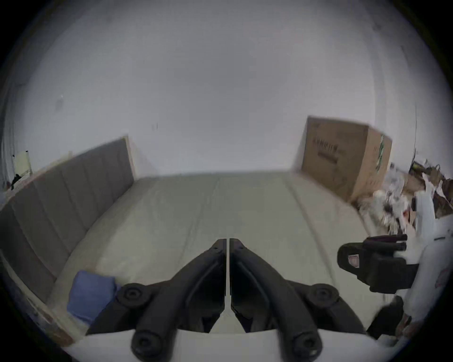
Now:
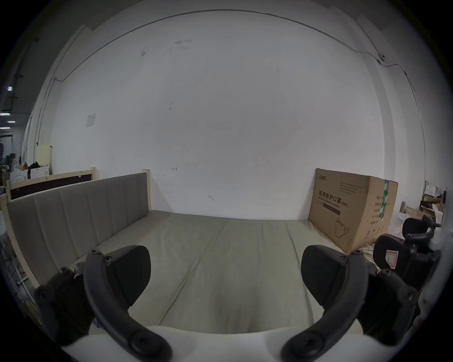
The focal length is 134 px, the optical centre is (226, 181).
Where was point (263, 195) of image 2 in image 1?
[255, 145]
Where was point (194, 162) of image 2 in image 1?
[176, 117]
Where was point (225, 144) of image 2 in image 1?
[210, 93]
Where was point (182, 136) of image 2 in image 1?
[160, 91]
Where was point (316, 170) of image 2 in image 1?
[308, 118]
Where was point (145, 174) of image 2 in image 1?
[124, 140]
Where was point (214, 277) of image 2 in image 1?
[218, 237]
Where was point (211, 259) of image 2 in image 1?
[211, 217]
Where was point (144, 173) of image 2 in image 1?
[122, 139]
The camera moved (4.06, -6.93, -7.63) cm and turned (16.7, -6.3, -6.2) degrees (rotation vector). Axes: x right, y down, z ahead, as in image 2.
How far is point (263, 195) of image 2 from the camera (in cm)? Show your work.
Same point in image 1: (255, 145)
Lens distortion: small
With the camera's turn undone = (255, 145) rotated by (-16.7, 6.3, 6.2) degrees = (271, 188)
Parallax in x = 271 - 263 = 8 px, too small to triangulate
Estimated depth ≈ 108.8 cm
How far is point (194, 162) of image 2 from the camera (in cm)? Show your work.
Same point in image 1: (176, 117)
Lens distortion: too large to triangulate
Estimated depth ≈ 107.3 cm
